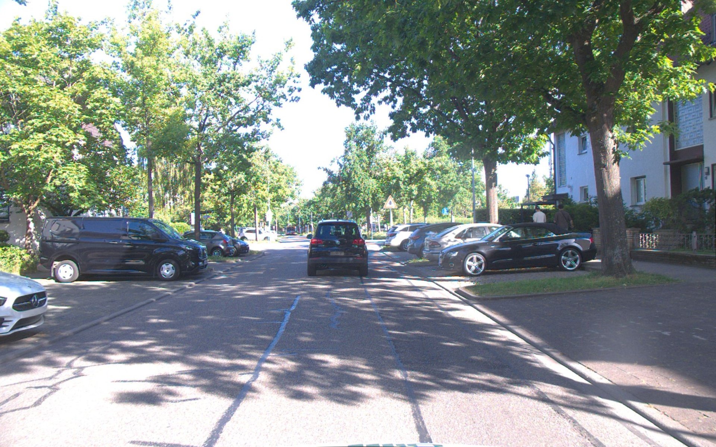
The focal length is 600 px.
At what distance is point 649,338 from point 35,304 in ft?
28.7

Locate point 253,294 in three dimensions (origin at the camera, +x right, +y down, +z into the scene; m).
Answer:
(-2.56, 1.64, 13.97)

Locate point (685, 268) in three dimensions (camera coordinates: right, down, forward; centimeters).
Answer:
(786, 112, 1471)

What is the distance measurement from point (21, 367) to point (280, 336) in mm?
3246

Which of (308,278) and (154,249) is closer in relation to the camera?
(308,278)

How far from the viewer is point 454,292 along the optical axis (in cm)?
1384

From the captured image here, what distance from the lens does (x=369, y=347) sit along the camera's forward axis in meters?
7.60

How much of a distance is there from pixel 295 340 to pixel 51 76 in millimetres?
18839

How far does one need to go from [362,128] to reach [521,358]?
57745 mm

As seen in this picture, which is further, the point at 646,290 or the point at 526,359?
the point at 646,290

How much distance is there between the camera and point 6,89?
18246mm

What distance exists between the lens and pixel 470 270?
17.1 m

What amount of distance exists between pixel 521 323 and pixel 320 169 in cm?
5927

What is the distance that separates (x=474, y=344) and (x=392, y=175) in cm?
2859

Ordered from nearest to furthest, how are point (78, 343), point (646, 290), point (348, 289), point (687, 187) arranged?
point (78, 343)
point (646, 290)
point (348, 289)
point (687, 187)

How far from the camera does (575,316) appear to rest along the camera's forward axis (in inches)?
374

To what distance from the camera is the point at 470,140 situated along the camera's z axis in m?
22.8

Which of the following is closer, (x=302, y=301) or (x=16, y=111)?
(x=302, y=301)

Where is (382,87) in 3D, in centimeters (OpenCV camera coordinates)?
(74, -499, 2375)

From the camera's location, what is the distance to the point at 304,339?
817 centimetres

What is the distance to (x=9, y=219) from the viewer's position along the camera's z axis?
27772 mm

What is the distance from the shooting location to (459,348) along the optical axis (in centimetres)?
760

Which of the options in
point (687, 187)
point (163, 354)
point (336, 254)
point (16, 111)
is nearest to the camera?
point (163, 354)
